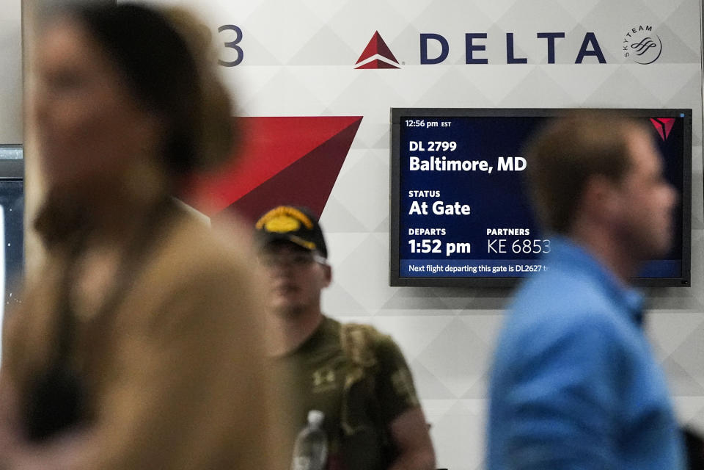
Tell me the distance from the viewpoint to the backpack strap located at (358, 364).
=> 299 centimetres.
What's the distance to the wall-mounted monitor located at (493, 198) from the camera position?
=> Estimated at 415 centimetres.
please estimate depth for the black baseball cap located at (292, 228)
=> It's 319 centimetres away.
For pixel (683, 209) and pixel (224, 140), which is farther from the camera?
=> It would be pixel (683, 209).
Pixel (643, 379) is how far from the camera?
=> Close to 226 centimetres.
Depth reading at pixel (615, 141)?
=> Roughly 243 centimetres from the viewpoint.
